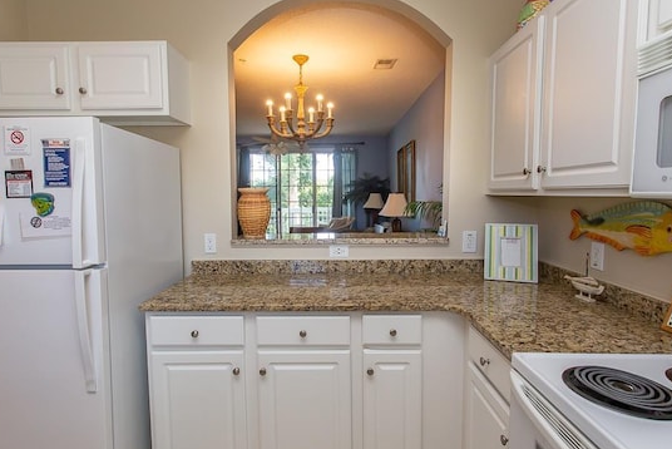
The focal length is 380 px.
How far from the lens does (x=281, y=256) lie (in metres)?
2.16

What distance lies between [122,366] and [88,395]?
15cm

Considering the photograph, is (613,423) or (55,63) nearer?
(613,423)

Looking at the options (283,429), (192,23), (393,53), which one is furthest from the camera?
(393,53)

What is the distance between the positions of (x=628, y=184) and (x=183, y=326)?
165cm

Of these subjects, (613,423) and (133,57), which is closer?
(613,423)

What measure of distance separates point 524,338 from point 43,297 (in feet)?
5.54

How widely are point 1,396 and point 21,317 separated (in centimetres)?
33

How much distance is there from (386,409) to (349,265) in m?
0.77

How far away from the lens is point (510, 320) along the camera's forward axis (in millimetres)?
1390

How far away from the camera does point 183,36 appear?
6.82 ft

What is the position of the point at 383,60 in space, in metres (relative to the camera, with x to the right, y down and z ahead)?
(0.46, -1.62, 3.79)

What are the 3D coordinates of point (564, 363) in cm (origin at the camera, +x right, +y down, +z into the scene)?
(61, 37, 102)

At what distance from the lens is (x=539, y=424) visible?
0.88 m

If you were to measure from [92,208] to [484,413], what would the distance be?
1.61 meters

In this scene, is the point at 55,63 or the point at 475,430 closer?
the point at 475,430

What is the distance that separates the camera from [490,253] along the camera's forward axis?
2007 millimetres

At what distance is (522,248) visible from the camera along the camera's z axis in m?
1.95

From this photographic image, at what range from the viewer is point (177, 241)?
2056 millimetres

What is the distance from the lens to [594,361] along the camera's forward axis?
1032mm

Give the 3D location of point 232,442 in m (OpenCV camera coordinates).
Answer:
(-0.45, 0.95, 1.64)

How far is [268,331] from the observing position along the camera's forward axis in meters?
1.61

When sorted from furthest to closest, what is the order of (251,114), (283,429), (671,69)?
(251,114) > (283,429) > (671,69)
